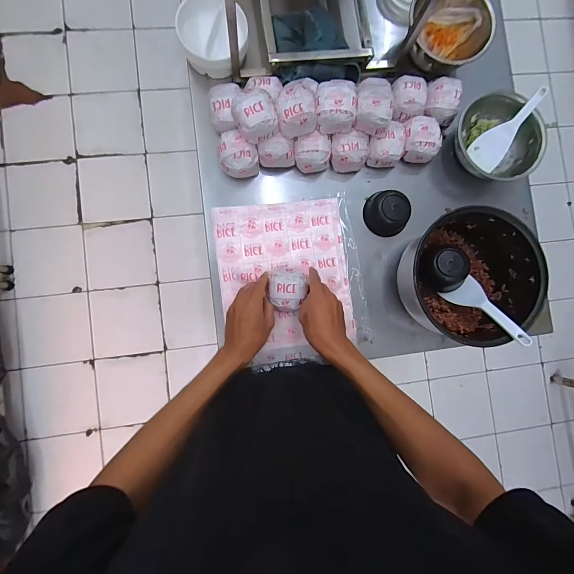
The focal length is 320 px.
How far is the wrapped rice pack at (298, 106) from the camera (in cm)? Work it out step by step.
Edge pixels: (296, 81), (296, 137)
Actual size ≈ 10.2 cm
Size in the image = 137 - 81 = 56 px
Distance from the camera = focal length × actual size / size in the image = 320 × 10.2 / 56 = 58.3 cm
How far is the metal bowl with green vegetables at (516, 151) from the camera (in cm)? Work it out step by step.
Edge pixels: (454, 136), (546, 136)
Actual size ≈ 18.8 cm
Size in the image = 546 - 454 = 92 px
Distance from the camera = focal length × actual size / size in the image = 320 × 18.8 / 92 = 65.4 cm
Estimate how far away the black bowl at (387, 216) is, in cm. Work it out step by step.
Edge pixels: (362, 213), (411, 213)
Actual size ≈ 9.8 cm
Size in the image = 411 - 362 = 49 px
Distance from the camera = focal length × actual size / size in the image = 320 × 9.8 / 49 = 64.0 cm
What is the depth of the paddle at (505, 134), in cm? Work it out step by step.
Edge pixels: (542, 87), (477, 167)
Actual size ≈ 20.6 cm
Size in the image = √((542 - 477)² + (167 - 87)²) = 103 px
Distance from the camera = focal length × actual size / size in the image = 320 × 20.6 / 103 = 64.0 cm
